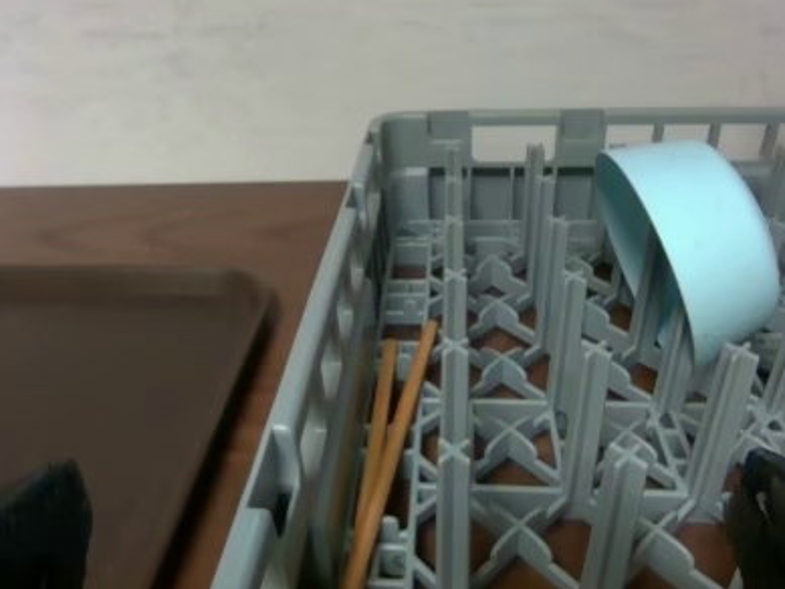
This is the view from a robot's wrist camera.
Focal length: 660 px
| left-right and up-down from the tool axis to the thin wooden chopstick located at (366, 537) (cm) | 1.3 left, then 13.1 down |
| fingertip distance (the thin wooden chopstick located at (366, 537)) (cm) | 17.7 |
